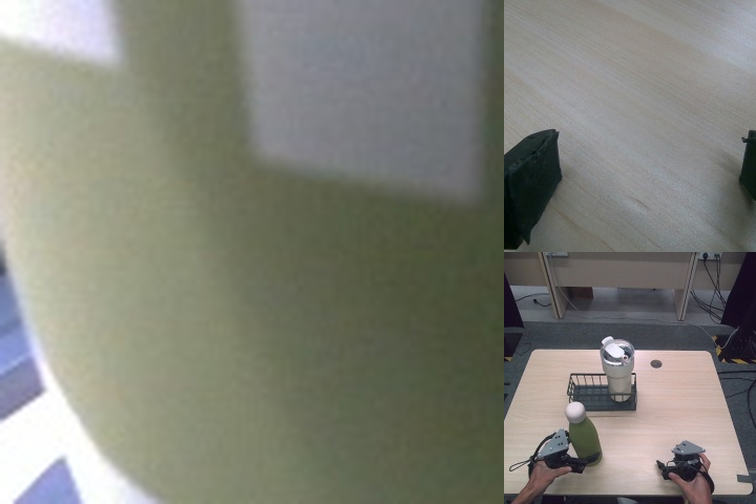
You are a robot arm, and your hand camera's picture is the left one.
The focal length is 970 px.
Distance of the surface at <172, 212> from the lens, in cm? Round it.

4

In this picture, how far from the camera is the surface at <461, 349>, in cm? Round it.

4

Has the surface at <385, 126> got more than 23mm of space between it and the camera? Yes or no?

yes

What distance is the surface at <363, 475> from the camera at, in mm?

44

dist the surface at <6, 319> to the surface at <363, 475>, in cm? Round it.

24

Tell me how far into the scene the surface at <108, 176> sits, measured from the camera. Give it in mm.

45

